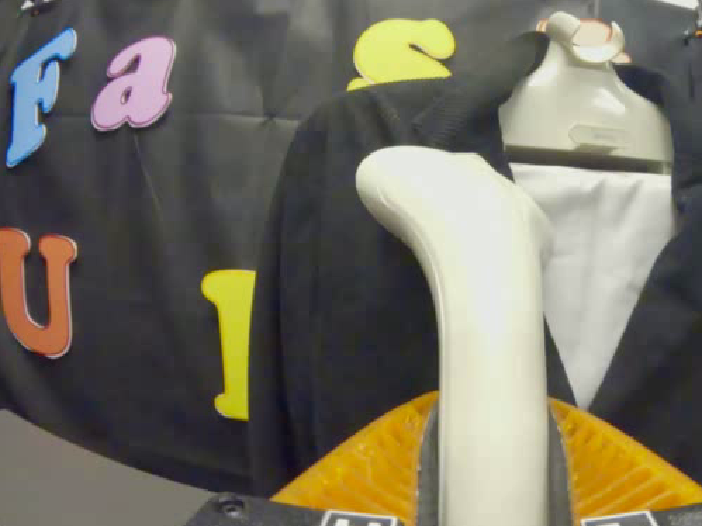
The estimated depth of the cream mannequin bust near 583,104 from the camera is 265 mm.
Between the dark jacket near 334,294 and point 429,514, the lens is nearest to point 429,514.
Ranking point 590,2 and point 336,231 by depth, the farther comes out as point 590,2.
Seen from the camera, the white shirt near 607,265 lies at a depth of 235 mm.
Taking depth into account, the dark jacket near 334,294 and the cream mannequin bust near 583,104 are 221 mm apart.
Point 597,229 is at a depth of 240 mm.
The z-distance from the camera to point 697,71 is 622 mm.
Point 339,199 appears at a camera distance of 264 mm.
